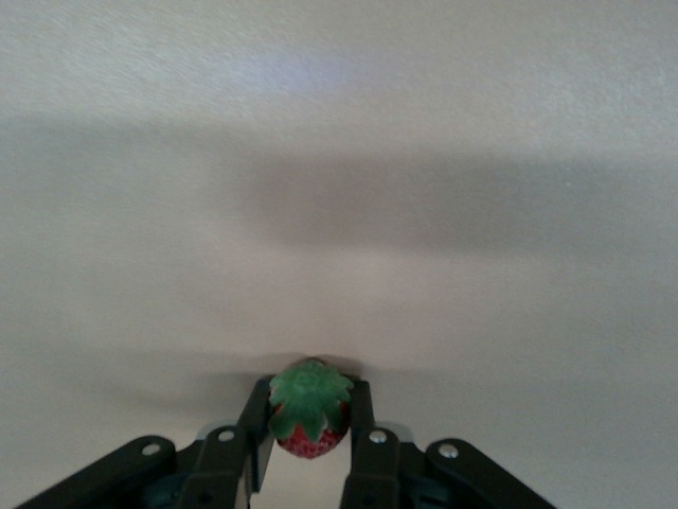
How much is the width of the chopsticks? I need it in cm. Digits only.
Not found.
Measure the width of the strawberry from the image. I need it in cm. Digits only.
2.8
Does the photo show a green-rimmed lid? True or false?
False.
